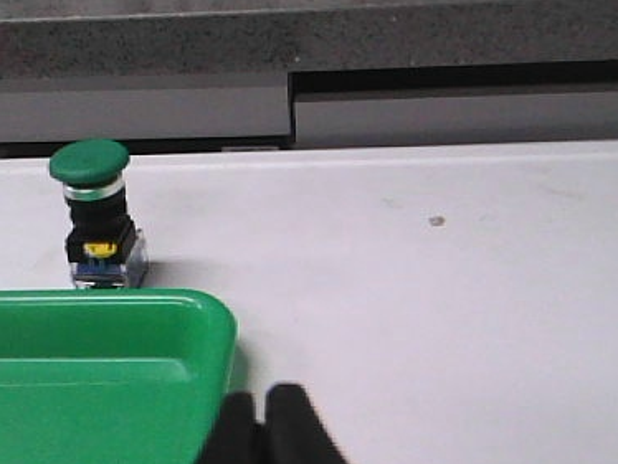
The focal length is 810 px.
Query: Let me check the distance from the spot at pixel (119, 227) to the spot at pixel (95, 299). Report lengths in centimetres.
Result: 4.2
Query: Let me know the depth of the spot at pixel (108, 365). Report lengths in centimetres.
Result: 37.0
Query: Estimate the real-world distance between the spot at pixel (334, 172) and the spot at pixel (313, 195). Report lengths in centimetres.
Result: 3.1
Query: How far from the camera would you say the spot at pixel (296, 362) is? Report lengths in centimetres.
Result: 36.9
Query: Does the camera see the spot at pixel (95, 299) from a shorter distance than the spot at pixel (605, 30)?
Result: yes
Query: Out of the spot at pixel (119, 227) and the spot at pixel (334, 172), which is closer in?
Result: spot at pixel (119, 227)
Query: Depth estimate for the spot at pixel (313, 195), please. Report lengths in centimetres.
Result: 49.3
Query: The spot at pixel (296, 362) is how far from the spot at pixel (108, 365)? Report lengths in centimetres.
Result: 8.7
